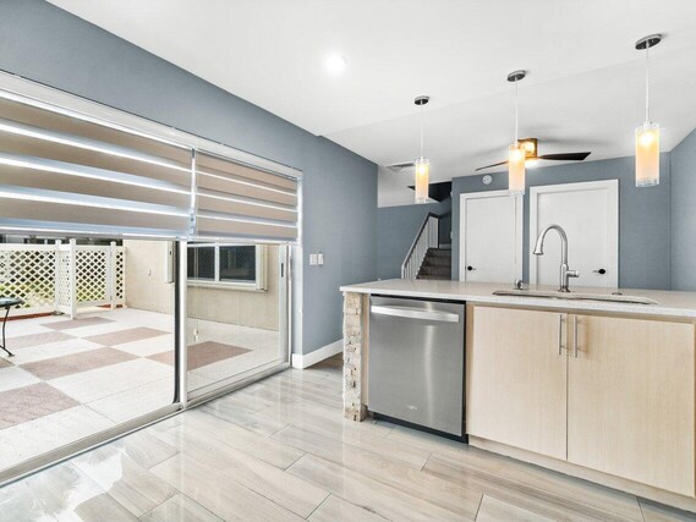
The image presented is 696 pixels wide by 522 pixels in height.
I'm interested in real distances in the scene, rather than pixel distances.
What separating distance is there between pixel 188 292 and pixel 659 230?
5.61 m

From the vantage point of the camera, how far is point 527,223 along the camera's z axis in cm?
523

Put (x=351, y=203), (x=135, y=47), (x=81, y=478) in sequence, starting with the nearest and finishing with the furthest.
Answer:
(x=81, y=478) < (x=135, y=47) < (x=351, y=203)

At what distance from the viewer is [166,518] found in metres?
1.50

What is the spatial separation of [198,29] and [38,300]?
622 centimetres

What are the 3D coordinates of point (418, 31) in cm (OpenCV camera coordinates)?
(42, -137, 207)

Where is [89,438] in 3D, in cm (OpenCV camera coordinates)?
(-158, 108, 203)

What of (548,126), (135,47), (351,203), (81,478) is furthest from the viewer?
(351,203)

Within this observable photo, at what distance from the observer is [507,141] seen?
407 cm

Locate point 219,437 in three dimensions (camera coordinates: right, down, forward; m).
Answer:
(-0.84, 1.15, 2.20)

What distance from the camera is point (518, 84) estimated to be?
2717 millimetres

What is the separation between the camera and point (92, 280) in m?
6.34

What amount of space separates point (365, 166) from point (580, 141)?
2550 millimetres

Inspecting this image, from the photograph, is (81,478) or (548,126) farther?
(548,126)

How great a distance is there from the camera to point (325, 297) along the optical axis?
158 inches

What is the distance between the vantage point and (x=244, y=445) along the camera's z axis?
2112 millimetres

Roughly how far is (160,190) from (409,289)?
1848 mm

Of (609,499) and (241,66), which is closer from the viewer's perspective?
(609,499)

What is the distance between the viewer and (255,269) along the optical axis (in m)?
4.99

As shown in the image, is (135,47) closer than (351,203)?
Yes

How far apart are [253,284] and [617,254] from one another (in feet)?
16.4

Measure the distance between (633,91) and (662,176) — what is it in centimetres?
248

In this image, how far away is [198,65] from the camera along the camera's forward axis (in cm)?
238
